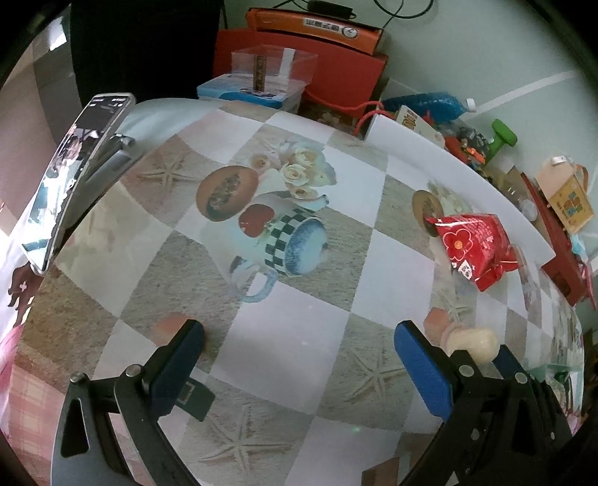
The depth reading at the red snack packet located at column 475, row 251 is 137 millimeters.
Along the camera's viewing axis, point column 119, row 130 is 181 millimeters out.
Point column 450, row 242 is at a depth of 162 millimeters.
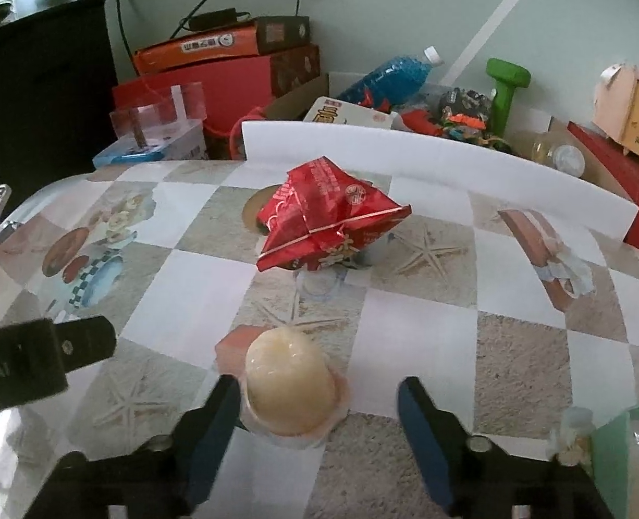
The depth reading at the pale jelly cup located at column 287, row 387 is 101 millimeters.
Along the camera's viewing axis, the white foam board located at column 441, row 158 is 248 millimeters out.
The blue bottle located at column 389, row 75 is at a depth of 413 millimeters.
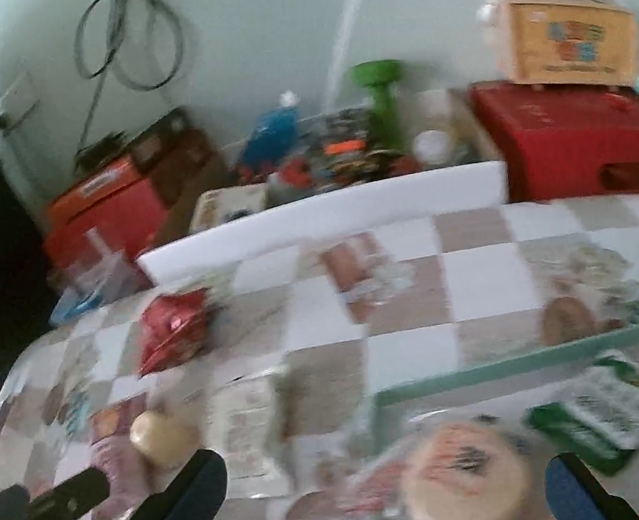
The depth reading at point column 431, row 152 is 399 millimeters.
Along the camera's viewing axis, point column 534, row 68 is 426 millimeters out.
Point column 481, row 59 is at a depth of 518 millimeters.
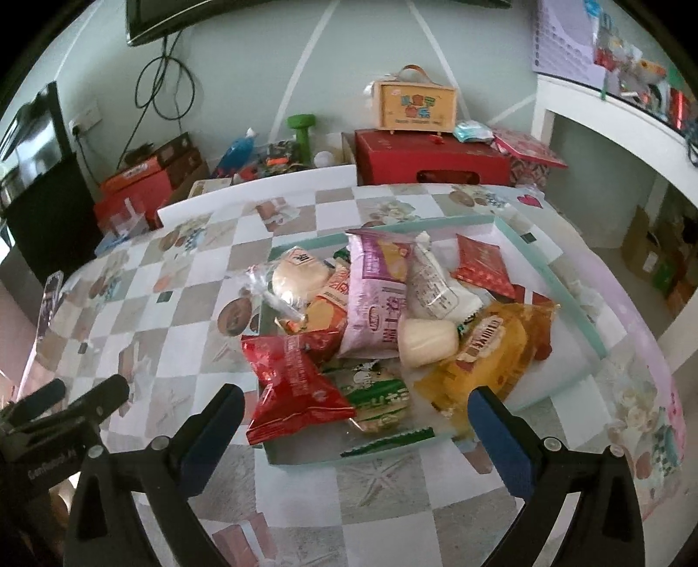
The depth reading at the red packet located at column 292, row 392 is 149 millimeters.
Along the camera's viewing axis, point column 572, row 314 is 203 millimeters out.
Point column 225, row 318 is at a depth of 264 millimeters.
